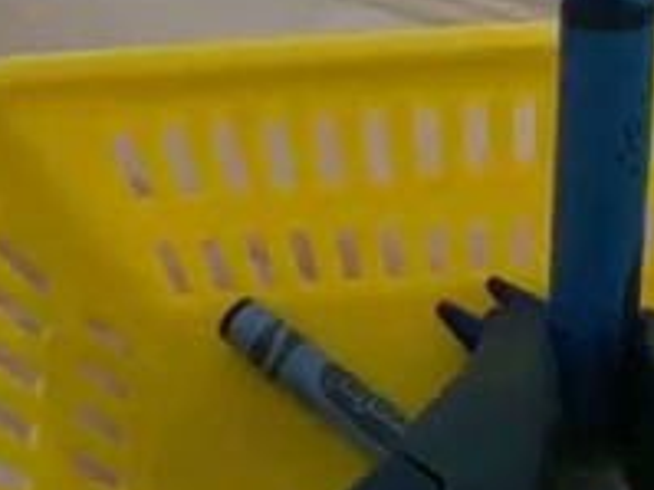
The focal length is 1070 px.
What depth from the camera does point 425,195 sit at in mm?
164

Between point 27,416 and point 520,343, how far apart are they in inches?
3.11

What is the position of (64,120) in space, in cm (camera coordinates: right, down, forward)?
(-3.5, -1.7, 15.0)

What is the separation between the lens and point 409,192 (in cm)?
16.4

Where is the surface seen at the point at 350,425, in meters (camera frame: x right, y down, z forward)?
(0.004, 0.028, 0.170)

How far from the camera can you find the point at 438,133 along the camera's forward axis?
15.4cm

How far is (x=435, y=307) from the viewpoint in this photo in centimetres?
18.1

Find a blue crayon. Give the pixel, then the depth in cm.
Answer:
[599,77], 8.8 cm

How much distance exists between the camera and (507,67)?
143mm

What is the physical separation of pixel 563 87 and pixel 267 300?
10.1 cm

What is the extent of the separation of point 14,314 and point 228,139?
3.6 cm

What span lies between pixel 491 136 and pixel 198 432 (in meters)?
0.068

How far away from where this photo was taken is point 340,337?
182 mm

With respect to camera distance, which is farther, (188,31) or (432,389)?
(188,31)

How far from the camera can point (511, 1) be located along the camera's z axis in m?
0.219

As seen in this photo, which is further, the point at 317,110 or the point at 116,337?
the point at 116,337

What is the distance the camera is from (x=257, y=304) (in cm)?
18.2
